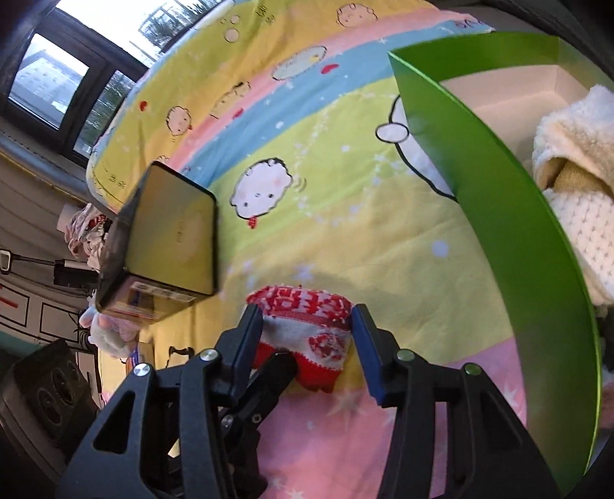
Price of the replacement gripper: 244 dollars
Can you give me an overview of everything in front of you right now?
I'm looking down at a colourful sheet in yellow, blue and pink, printed with white cartoon faces. My black gripper is around a red and white cloth item, with a green-sided bin holding pale fabric on the right and a dark, shiny box-like container on the left. A window with a dark frame is in the upper left corner.
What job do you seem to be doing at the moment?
Picking up a small cloth item
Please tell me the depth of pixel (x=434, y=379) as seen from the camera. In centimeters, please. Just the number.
6.4
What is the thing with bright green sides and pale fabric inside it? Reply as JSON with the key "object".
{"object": "storage bin"}
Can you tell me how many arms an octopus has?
An octopus has eight arms.
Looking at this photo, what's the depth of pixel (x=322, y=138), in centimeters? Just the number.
20.1
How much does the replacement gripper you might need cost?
The replacement gripper costs 244 dollars.
